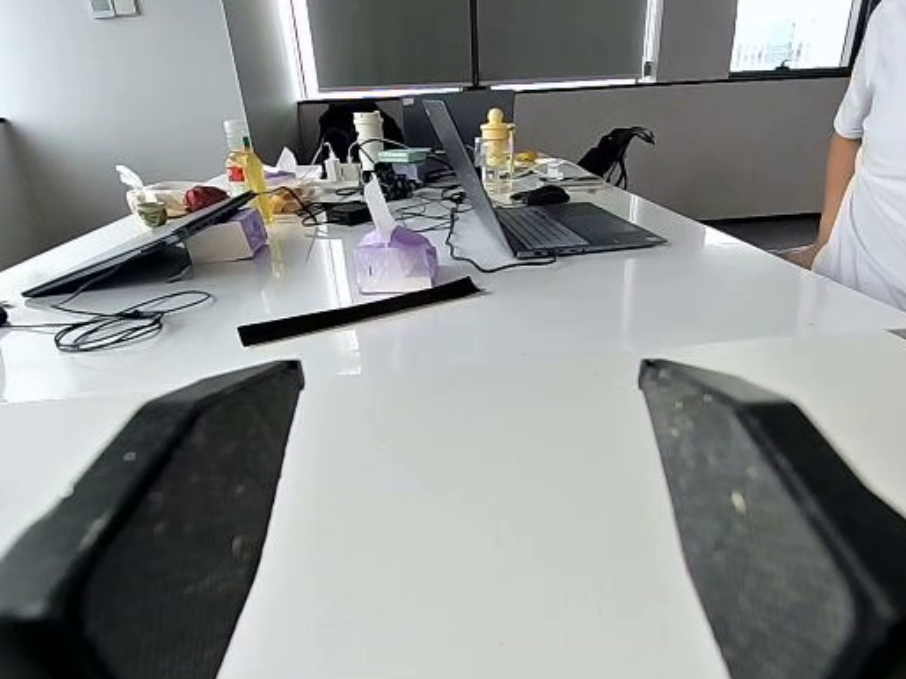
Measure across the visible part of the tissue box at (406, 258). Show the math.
True span ≈ 10.2 cm
Edge pixels: (357, 265), (437, 254)
Span in pixels = √((437 − 357)² + (265 − 254)²) = 81 px
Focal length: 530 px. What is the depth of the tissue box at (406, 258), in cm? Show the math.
Depth = focal length × true span ÷ span in pixels = 530 × 10.2 ÷ 81 = 66.7 cm
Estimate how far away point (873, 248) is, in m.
0.819
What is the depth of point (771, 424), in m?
0.067
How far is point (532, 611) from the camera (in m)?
0.259
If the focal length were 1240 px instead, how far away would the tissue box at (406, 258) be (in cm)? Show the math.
Depth = focal length × true span ÷ span in pixels = 1240 × 10.2 ÷ 81 = 156.1 cm
